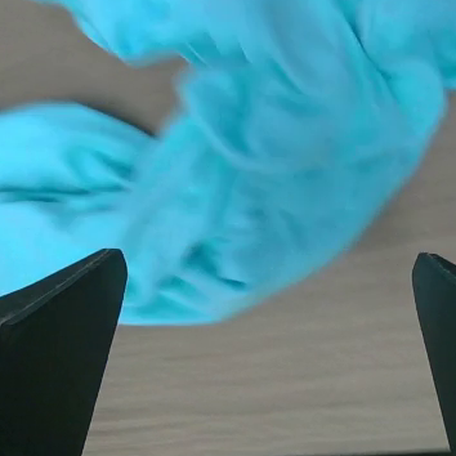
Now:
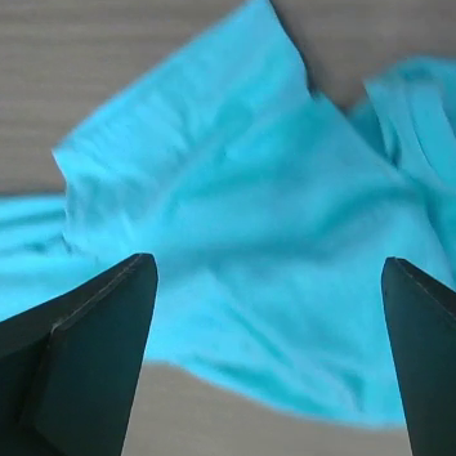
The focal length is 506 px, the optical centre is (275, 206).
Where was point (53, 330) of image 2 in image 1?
on the gripper
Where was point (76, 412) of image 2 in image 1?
on the gripper
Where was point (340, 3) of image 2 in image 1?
out of view
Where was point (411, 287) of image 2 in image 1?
on the gripper
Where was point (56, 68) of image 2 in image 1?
out of view
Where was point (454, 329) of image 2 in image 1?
on the gripper
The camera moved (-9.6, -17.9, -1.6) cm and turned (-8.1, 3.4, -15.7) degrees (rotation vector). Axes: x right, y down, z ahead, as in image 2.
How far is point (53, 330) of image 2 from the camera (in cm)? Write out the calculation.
Same point in image 1: it moves with the camera, so can't triangulate
Estimated depth ≈ 8.7 cm
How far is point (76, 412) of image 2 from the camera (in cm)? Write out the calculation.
Same point in image 1: it moves with the camera, so can't triangulate
Estimated depth ≈ 9.2 cm
